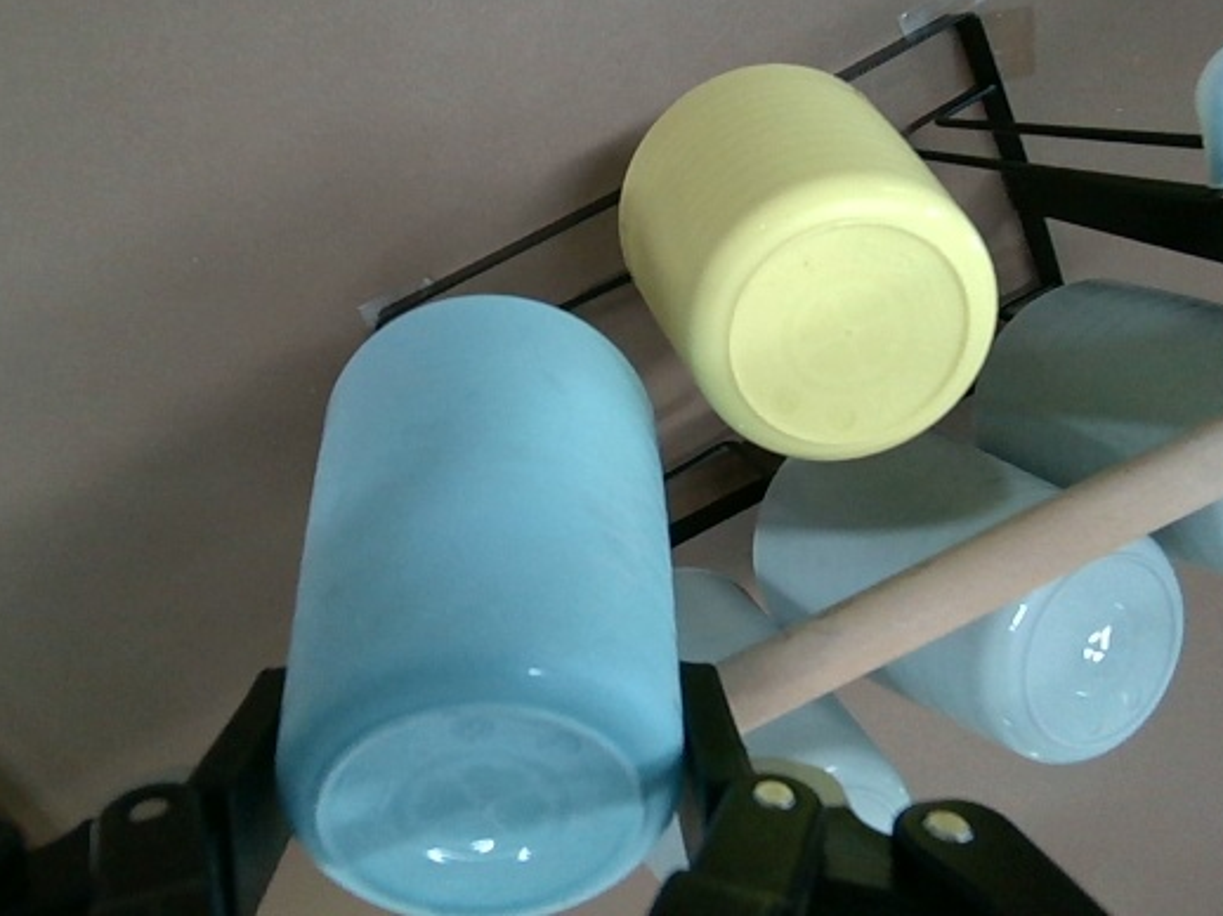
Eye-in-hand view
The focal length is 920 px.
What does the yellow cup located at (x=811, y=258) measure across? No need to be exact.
58 mm
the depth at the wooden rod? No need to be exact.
170 mm
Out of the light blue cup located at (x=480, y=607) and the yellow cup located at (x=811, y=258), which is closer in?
the light blue cup
